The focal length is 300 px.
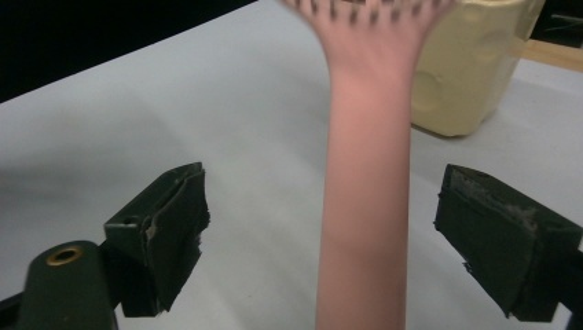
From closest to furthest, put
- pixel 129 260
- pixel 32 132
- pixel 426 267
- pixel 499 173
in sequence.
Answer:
pixel 129 260, pixel 426 267, pixel 499 173, pixel 32 132

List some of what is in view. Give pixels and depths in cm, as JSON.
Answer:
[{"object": "handle", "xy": [365, 206], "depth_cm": 10.6}]

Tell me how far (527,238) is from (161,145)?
29.6cm

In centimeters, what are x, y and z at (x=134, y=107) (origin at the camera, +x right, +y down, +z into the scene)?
(-18.7, -6.8, 35.5)

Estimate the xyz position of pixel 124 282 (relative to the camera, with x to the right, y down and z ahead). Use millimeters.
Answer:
(-37, 26, 66)

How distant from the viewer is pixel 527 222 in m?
0.064

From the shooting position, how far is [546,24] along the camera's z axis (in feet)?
5.013

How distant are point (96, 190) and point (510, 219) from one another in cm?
29.7

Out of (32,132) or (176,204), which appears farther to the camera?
(32,132)

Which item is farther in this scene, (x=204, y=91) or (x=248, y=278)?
(x=204, y=91)

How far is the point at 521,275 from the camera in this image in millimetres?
66

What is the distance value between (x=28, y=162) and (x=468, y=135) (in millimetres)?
425

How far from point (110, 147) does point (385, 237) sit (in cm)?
30.0

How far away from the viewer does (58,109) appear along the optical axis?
1.237ft

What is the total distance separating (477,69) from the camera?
7.85 inches

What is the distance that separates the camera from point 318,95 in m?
0.322

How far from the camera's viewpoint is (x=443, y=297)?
16.6cm

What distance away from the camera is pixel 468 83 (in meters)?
0.207
